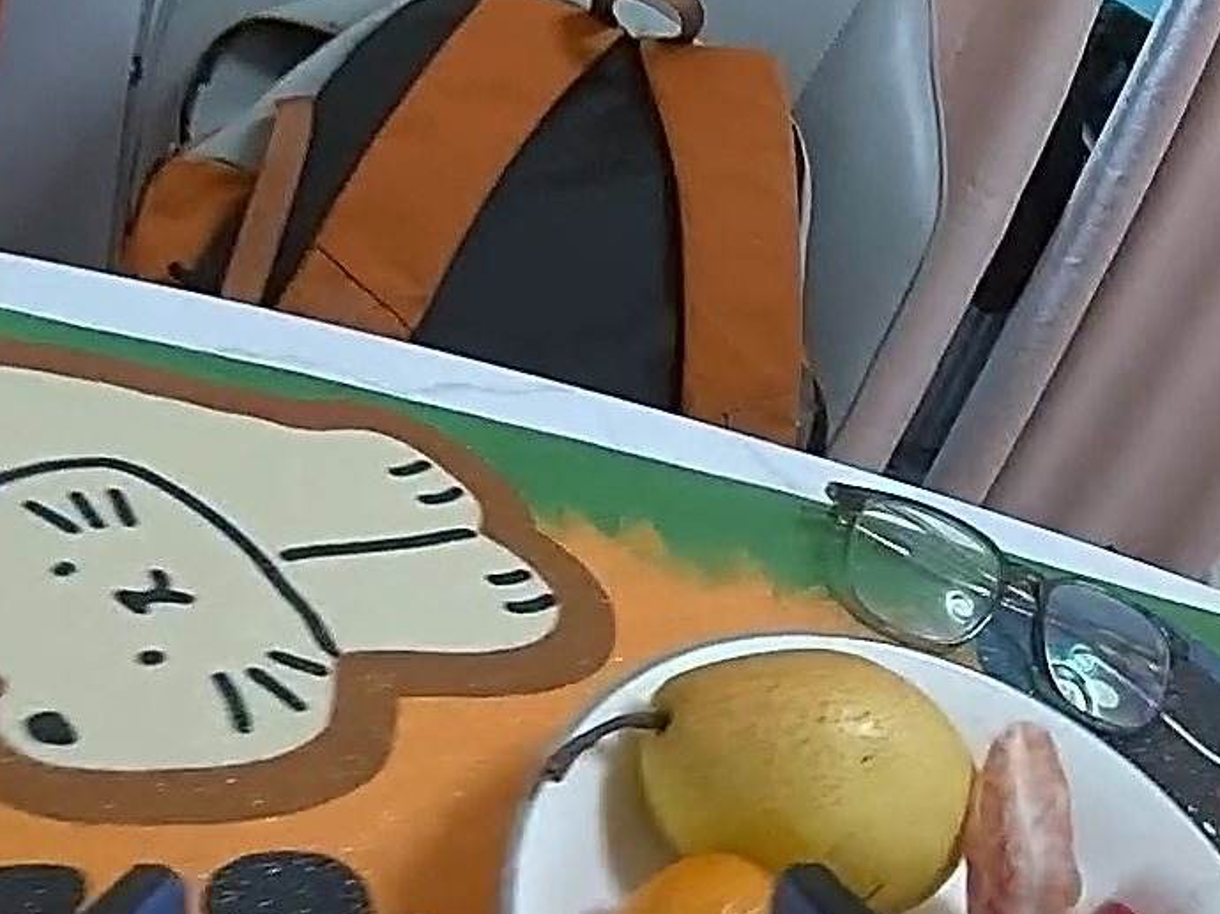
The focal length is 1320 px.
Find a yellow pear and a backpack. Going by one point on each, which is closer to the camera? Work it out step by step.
Yellow pear: at (784, 757), depth: about 26.2 cm
Backpack: at (499, 175), depth: about 65.0 cm
Depths: 26.2 < 65.0
Closer to the camera: yellow pear
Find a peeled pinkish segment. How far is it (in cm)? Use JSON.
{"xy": [1021, 830], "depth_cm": 26.2}
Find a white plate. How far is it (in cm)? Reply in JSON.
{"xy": [587, 845], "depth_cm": 27.4}
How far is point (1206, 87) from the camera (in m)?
1.34
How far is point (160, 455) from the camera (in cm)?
37.7
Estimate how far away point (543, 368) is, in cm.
63.2
